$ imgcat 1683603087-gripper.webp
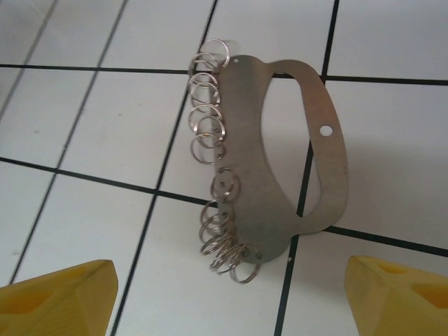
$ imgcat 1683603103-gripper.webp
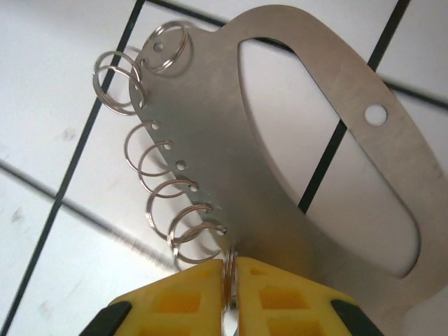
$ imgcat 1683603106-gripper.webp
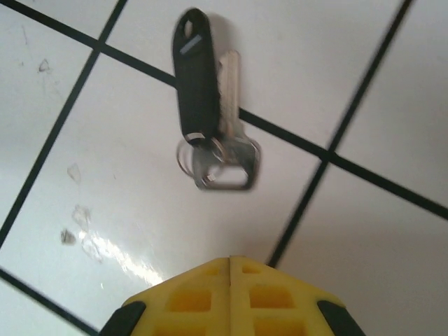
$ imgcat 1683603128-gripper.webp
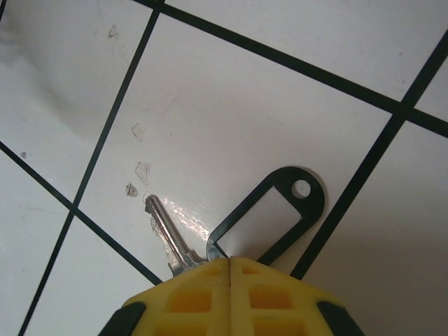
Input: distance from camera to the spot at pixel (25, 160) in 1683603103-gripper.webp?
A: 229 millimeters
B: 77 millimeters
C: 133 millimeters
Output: C
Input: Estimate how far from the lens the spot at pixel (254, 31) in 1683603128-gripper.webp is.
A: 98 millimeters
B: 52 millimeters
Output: A
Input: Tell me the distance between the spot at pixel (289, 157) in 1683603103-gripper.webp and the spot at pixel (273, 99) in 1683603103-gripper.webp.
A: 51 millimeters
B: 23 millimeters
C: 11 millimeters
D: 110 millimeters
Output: B
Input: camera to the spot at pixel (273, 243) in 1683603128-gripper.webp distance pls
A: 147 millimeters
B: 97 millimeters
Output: B
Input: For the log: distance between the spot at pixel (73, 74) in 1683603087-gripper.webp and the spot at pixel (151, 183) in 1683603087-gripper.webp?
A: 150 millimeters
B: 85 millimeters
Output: A
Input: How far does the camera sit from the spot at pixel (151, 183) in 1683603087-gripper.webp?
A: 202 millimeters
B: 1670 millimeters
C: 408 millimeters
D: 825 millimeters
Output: A
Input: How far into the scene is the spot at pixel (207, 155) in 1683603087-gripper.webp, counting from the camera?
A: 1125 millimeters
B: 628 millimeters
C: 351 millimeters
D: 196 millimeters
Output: D
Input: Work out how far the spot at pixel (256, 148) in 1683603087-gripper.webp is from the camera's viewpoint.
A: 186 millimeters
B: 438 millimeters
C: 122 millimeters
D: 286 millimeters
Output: A
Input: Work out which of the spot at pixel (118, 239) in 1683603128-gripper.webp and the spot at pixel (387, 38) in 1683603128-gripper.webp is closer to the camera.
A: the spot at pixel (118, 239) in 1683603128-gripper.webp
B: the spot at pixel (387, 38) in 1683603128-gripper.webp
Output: B
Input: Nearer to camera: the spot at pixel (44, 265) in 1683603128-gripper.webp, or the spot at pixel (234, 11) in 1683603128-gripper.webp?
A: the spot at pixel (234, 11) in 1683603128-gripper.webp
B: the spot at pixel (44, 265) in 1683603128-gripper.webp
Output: A
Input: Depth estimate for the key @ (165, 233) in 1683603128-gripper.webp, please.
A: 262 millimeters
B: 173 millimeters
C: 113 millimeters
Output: C
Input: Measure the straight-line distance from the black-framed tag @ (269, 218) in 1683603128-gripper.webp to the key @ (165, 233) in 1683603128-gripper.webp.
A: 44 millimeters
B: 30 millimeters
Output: A
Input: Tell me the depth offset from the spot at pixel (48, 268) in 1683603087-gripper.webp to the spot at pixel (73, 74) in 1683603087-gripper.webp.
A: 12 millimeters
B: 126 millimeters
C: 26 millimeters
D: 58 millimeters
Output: D
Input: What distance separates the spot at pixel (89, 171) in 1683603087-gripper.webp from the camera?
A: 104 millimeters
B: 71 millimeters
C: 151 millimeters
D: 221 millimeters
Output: D
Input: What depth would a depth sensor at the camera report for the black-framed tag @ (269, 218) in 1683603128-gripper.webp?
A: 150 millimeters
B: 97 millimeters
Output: B
